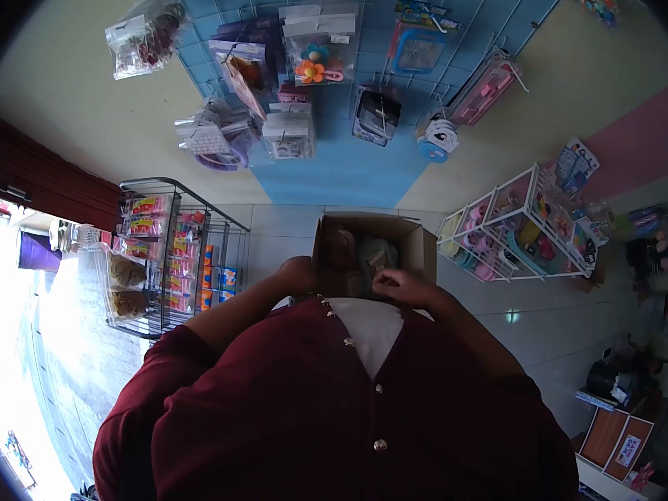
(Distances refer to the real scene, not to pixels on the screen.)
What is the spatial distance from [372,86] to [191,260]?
0.780 metres

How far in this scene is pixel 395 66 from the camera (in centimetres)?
30.1

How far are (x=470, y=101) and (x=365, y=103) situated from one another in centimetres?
21.3

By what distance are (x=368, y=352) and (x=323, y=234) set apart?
404mm

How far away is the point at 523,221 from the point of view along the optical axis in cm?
75.7

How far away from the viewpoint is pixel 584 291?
1.204 meters

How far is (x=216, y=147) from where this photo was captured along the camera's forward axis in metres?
0.489

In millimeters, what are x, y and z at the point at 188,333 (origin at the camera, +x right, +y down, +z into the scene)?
(-214, 119, 318)

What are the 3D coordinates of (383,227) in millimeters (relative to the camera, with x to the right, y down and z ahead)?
(110, -53, 564)

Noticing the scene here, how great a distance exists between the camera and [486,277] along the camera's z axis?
1.214 metres

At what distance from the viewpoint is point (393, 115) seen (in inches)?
17.76

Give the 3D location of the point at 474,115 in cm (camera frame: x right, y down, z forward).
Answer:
(28.1, -27.7, 41.2)

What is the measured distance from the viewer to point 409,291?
0.454 meters

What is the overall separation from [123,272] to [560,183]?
1.318 metres

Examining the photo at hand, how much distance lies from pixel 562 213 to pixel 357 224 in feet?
2.356

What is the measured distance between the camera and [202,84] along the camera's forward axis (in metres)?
0.431

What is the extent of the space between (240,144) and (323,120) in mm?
225

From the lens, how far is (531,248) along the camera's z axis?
81.6cm
